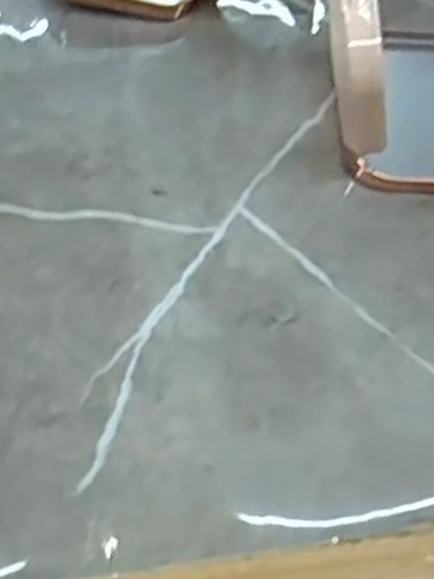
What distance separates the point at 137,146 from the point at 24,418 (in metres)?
0.131

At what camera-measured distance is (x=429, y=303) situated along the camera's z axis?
37.8cm

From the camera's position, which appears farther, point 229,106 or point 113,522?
point 229,106

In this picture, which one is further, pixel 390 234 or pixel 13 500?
pixel 390 234

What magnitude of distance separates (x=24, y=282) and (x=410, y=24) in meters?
0.217

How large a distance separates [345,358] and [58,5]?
0.681 feet

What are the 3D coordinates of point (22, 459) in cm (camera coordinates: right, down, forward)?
(-7.5, 6.5, 33.5)

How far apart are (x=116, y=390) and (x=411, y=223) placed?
148 millimetres

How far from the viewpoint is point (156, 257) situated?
370 millimetres

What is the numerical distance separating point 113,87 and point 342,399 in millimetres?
171

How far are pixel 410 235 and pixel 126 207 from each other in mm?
122

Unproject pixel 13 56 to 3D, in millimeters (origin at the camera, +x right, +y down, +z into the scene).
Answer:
(-93, -107, 395)

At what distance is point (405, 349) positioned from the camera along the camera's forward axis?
0.369 meters

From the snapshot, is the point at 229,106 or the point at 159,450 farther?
the point at 229,106

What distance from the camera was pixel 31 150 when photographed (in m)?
0.381

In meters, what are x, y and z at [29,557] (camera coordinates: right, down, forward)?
(-0.069, 0.098, 0.321)

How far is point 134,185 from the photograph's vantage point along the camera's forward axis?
1.256 ft

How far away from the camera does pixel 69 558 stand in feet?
1.056

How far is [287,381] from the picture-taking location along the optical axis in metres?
0.360

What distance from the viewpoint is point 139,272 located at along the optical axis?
0.367m

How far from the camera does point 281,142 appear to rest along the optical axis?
1.303 feet
